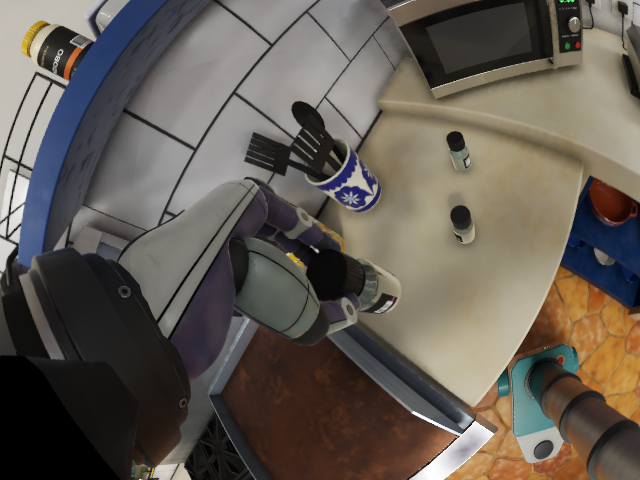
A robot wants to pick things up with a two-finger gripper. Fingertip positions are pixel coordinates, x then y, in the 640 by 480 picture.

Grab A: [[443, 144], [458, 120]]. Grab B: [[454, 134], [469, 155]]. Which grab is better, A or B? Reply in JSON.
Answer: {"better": "B", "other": "slips"}

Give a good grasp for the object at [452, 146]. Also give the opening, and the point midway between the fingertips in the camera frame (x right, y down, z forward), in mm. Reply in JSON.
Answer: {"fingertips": [[445, 150], [469, 144]], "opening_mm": 58, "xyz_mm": [292, -197, 431]}

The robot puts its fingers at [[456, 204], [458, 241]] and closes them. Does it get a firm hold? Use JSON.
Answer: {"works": true}

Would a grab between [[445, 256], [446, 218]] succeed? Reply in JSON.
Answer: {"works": false, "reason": "slips"}

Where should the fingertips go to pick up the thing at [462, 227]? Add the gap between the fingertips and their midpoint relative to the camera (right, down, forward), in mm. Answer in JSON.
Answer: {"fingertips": [[447, 226], [476, 217]], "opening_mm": 58, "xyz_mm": [259, -33, 388]}

